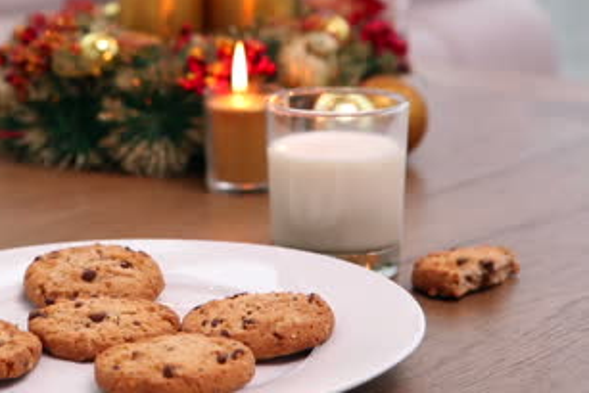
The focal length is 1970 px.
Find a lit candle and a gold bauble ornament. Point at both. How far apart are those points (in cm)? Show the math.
Lit candle: pixel (236, 133), depth ≈ 123.5 cm
Gold bauble ornament: pixel (413, 104), depth ≈ 128.9 cm
Difference across the image ≈ 11.9 cm
Depth difference = 128.9 - 123.5 = 5.4 cm
Straight-line distance = sqrt(difference across the image^2 + depth difference^2) = sqrt(11.9^2 + 5.4^2) = 13.1 cm
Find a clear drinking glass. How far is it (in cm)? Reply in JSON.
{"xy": [338, 173], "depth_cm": 107.1}
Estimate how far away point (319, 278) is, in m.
1.007
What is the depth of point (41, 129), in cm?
132.2
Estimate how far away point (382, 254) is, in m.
1.075
